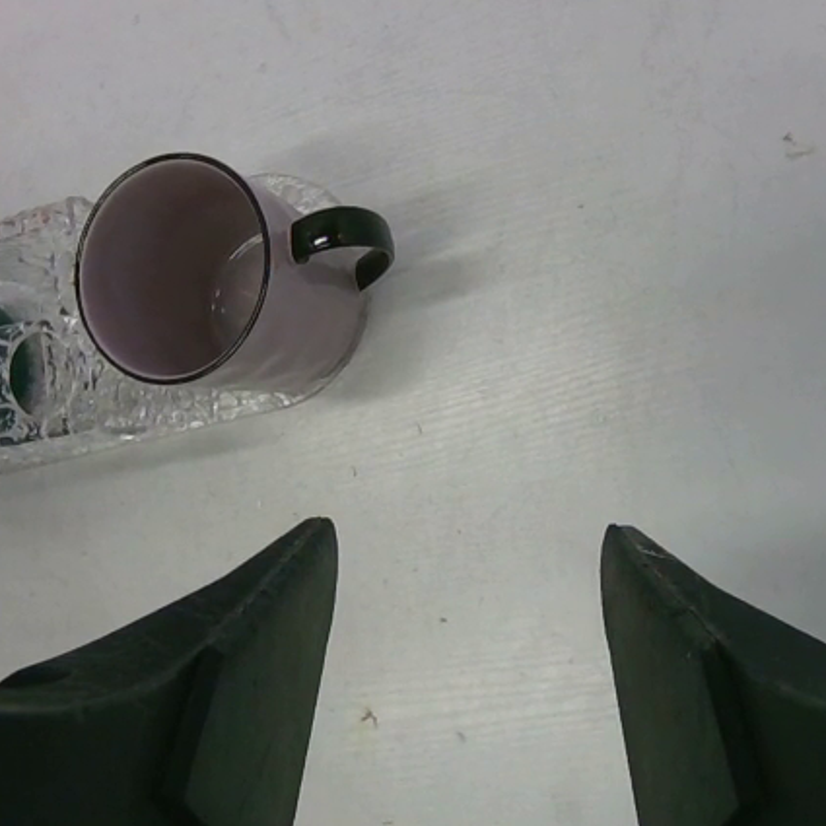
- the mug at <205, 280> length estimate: 11.9 cm
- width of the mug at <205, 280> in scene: 7.9 cm
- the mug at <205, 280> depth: 36.1 cm
